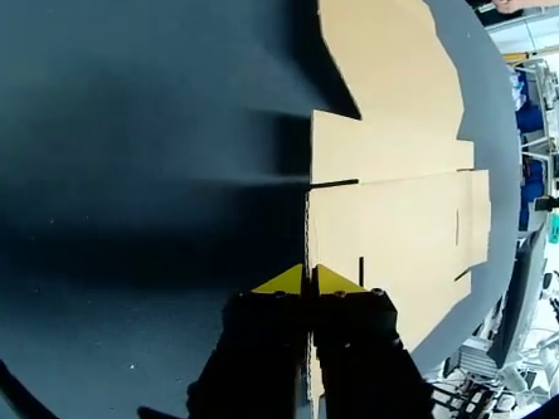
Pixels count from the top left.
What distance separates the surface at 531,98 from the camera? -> 2384 millimeters
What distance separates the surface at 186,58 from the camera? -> 113 millimeters
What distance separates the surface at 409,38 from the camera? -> 178 millimeters
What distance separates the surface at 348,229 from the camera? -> 152 millimeters
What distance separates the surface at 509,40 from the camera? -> 2088 millimeters
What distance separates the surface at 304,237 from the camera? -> 152 millimeters
